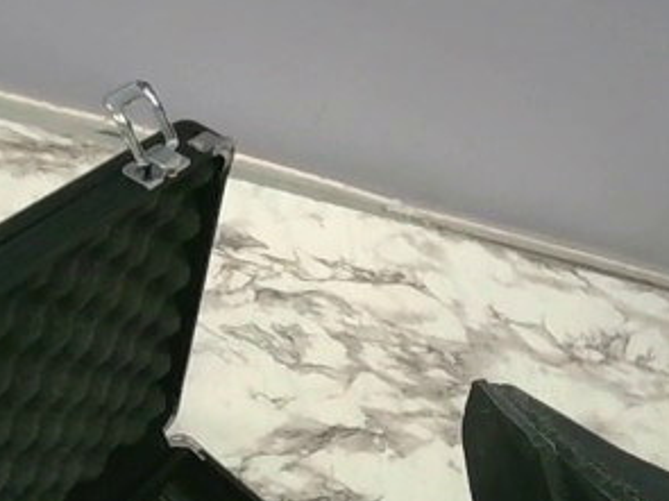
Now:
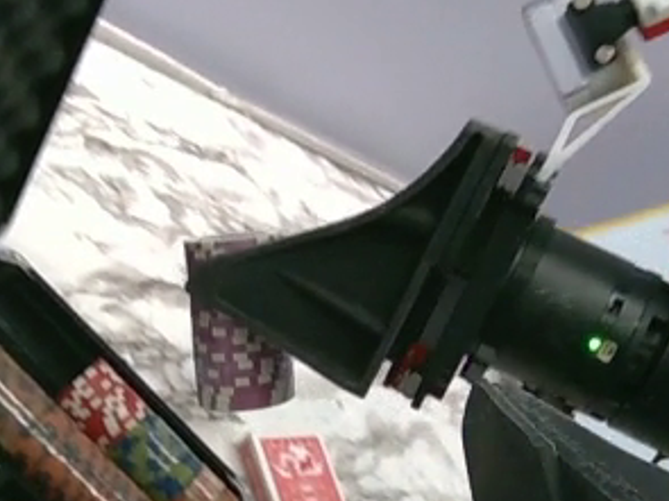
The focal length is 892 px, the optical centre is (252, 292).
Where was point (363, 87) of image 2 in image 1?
[543, 173]
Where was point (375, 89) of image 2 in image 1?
[556, 173]
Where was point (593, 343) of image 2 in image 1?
out of view
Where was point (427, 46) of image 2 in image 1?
[604, 122]
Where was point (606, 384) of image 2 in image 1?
out of view
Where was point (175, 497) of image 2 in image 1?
out of view
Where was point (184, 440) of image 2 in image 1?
out of view
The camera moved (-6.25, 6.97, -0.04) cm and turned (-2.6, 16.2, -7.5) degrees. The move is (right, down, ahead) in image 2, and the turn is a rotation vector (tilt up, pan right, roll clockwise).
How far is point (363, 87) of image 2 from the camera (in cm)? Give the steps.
Match in image 1: (543, 173)
Lens distortion: small
Without the rotation = (543, 173) rotated by (2.6, -16.2, 7.5) degrees = (297, 160)
Disparity in y = 160 - 87 = 73 px
Pixels from centre = 160 - 292 = -132 px
Depth = (focal length × move down - pixels from centre × move ahead) / disparity = (892 × 6.97 - (-132) × (-0.04)) / 73 = (6217.24 - 5.28) / 73 = 6211.96 / 73 = 85.1 cm
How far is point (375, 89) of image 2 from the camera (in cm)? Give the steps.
Match in image 1: (556, 173)
Lens distortion: small
Without the rotation = (556, 173) rotated by (2.6, -16.2, 7.5) degrees = (309, 162)
Disparity in y = 162 - 89 = 73 px
Pixels from centre = 162 - 292 = -130 px
Depth = (focal length × move down - pixels from centre × move ahead) / disparity = (892 × 6.97 - (-130) × (-0.04)) / 73 = (6217.24 - 5.2) / 73 = 6212.04 / 73 = 85.1 cm
